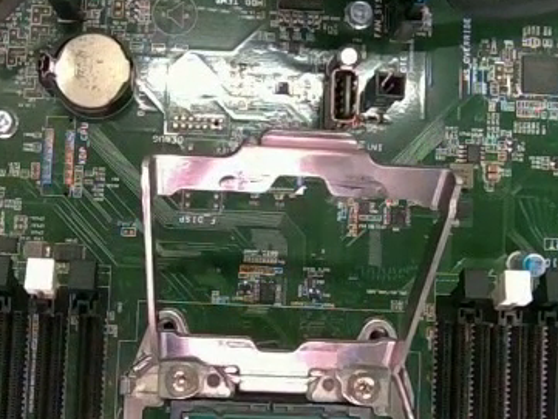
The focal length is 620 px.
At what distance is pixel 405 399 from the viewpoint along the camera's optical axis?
0.527 feet

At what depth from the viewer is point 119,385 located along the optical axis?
153mm

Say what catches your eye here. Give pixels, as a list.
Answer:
- cpu cover [299,164]

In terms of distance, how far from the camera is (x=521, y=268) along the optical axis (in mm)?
166

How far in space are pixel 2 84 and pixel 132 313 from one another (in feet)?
0.232

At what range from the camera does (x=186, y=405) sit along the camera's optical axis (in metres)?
0.151

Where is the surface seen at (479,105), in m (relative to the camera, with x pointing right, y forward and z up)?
(0.055, 0.175, 0.028)

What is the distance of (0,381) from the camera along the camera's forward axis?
149 millimetres

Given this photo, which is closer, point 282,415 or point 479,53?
point 282,415

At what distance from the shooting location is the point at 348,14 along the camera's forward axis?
173 mm

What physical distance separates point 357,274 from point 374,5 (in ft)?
0.244

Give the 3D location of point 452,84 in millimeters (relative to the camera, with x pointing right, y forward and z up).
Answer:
(47, 175, 34)

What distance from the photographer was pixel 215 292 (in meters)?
0.160

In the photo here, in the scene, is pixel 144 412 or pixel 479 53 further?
pixel 479 53

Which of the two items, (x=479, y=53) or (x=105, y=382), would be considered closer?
(x=105, y=382)

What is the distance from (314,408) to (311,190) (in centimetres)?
5.6

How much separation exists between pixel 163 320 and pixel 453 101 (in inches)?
3.90

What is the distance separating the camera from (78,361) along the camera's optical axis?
0.499ft
